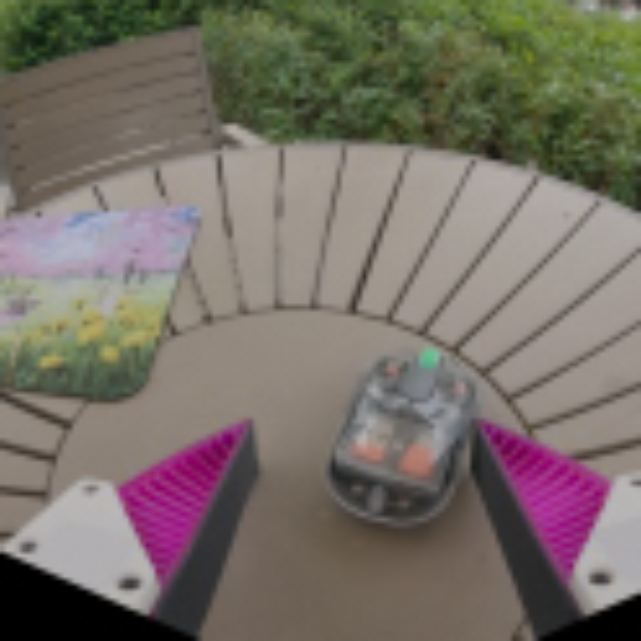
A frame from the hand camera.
> distance from the patterned mat @ (x=59, y=297) to the tan table @ (x=307, y=560) in centimeters?
roughly 26.2 cm
> From the camera's viewpoint, is the tan table @ (x=307, y=560) closer in than the patterned mat @ (x=59, y=297)? Return a boolean.
true
> Depth of point (x=467, y=328) from the viewer in centimeters?
Close to 28.0 cm.
